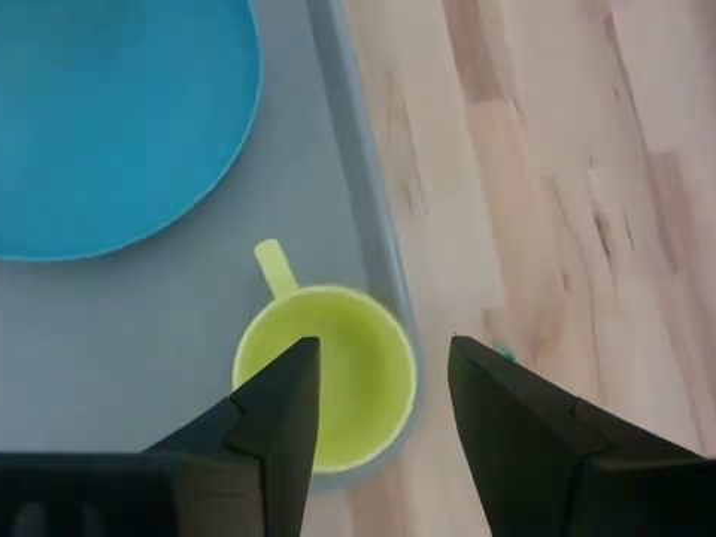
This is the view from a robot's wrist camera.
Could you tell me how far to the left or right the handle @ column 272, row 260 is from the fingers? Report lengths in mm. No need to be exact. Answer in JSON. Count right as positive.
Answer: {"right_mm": -44}
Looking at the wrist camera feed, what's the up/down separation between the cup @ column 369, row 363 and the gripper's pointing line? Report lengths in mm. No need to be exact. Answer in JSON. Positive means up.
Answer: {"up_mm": -99}
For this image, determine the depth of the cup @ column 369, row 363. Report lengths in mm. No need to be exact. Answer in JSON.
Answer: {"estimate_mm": 292}
